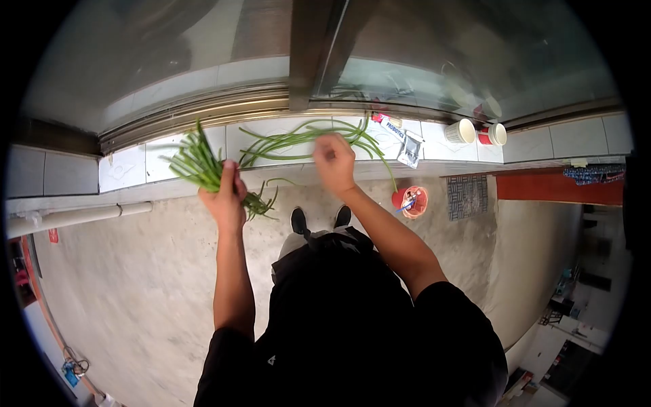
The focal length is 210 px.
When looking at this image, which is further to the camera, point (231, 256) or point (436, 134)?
point (436, 134)

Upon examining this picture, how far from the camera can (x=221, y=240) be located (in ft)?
1.12

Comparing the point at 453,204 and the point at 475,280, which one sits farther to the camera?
the point at 475,280

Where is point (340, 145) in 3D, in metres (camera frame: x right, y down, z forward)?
(0.036, -0.114, 0.402)

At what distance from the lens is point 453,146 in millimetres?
532

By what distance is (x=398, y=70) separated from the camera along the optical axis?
1.613 ft

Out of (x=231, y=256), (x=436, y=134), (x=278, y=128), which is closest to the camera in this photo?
(x=231, y=256)

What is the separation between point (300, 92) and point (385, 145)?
25.5 centimetres

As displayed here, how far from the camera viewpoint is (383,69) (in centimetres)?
48.3

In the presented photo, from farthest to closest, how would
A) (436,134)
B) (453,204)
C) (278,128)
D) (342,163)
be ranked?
(453,204) → (436,134) → (278,128) → (342,163)

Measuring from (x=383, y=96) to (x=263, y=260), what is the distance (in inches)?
52.69

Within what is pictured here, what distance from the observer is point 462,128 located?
441mm

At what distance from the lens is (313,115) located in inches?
18.31

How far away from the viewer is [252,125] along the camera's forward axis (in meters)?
0.44

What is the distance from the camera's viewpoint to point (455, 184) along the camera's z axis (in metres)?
1.73

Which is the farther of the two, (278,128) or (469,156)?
(469,156)

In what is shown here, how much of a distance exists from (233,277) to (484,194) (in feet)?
8.02

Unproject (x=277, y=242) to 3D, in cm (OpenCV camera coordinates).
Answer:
(-33.2, 27.8, 147.9)

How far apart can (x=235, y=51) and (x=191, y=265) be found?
158.7 cm

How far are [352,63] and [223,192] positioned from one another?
0.47m

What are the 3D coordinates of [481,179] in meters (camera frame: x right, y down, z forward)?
(1.710, -0.264, 1.761)

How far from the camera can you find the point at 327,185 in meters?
0.44

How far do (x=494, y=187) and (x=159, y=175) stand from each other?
9.213 ft
